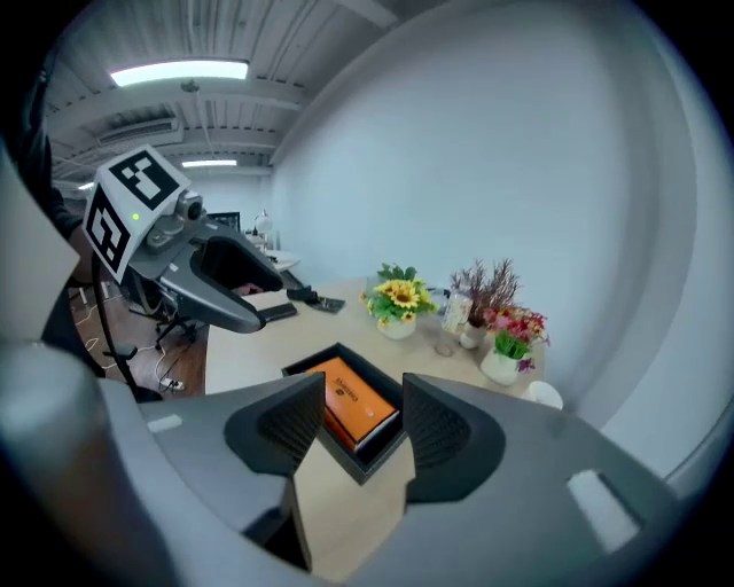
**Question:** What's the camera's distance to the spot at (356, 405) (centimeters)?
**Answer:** 22.8

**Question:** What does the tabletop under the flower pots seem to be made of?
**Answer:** Light-coloured wood or laminate

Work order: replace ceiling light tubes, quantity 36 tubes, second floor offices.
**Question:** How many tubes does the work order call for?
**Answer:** 36 tubes

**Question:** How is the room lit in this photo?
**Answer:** It is lit by bright white strip lights on the ceiling.

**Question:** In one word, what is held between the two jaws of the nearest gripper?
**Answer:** Nothing

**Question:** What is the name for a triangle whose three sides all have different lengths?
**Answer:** A scalene triangle

